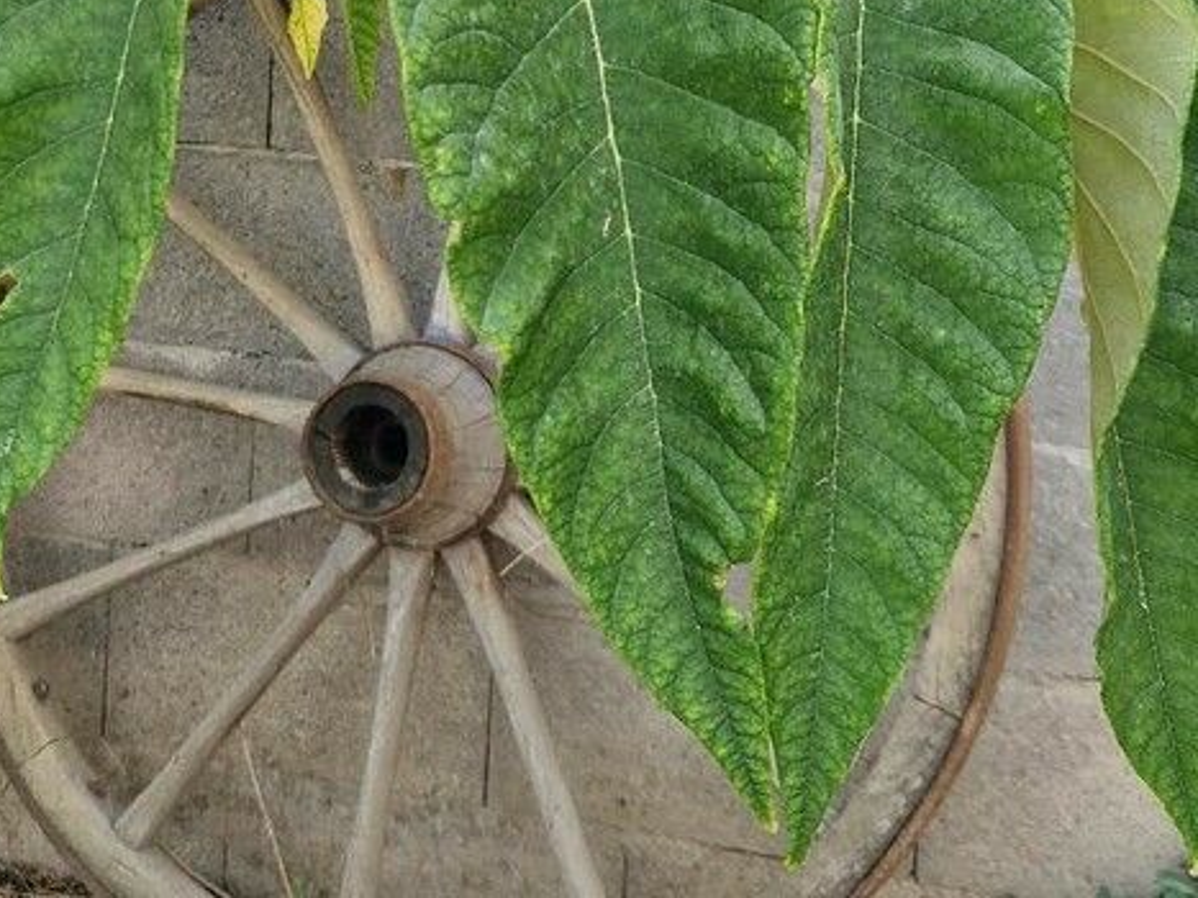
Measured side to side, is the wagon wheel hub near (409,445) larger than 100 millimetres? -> Yes.
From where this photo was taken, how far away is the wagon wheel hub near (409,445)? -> About 3308 millimetres.
